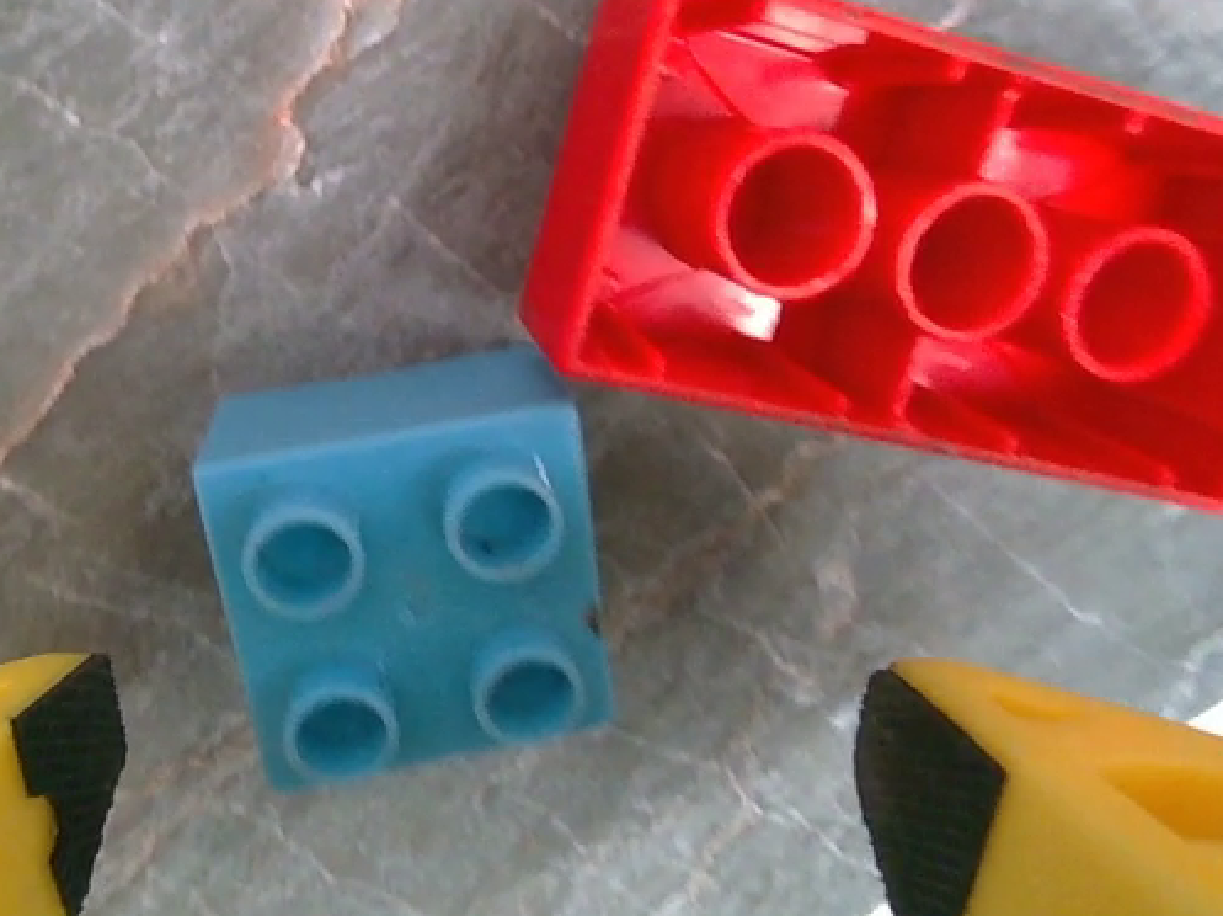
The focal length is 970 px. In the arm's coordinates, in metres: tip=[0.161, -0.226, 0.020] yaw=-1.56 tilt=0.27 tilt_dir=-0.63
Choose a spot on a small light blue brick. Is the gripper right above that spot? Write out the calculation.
Small light blue brick: at (399, 525)
Where the gripper would land: (490, 703)
Error right in the picture ≈ -0.008 m
Error up in the picture ≈ 0.023 m
Picture right, in the arm's axes = (cos(yaw), sin(yaw)) = (cos(-1.56), sin(-1.56)) = (0.011, -1.000)
Picture up, in the arm's axes = (-sin(yaw), cos(yaw)) = (1.000, 0.011)
Move = error right * picture right + error up * picture up = -0.008 * (0.011, -1.000) + 0.023 * (1.000, 0.011) = (0.023, 0.008) m
Goal = tip + move = (0.161, -0.226) + (0.023, 0.008) = (0.184, -0.218) m
Length of the move = sqrt(0.023^2 + 0.008^2) = 0.024 m
Lined up (within 0.02 m)? 0.024 >= 0.02, so no
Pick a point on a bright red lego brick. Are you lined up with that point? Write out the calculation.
Bright red lego brick: at (830, 212)
Where the gripper would land: (490, 703)
Error right in the picture ≈ 0.028 m
Error up in the picture ≈ 0.048 m
Picture right, in the arm's axes = (cos(yaw), sin(yaw)) = (cos(-1.56), sin(-1.56)) = (0.011, -1.000)
Picture up, in the arm's axes = (-sin(yaw), cos(yaw)) = (1.000, 0.011)
Move = error right * picture right + error up * picture up = 0.028 * (0.011, -1.000) + 0.048 * (1.000, 0.011) = (0.048, -0.027) m
Goal = tip + move = (0.161, -0.226) + (0.048, -0.027) = (0.209, -0.253) m
Length of the move = sqrt(0.048^2 + (-0.027)^2) = 0.055 m
Lined up (within 0.02 m)? 0.055 >= 0.02, so no
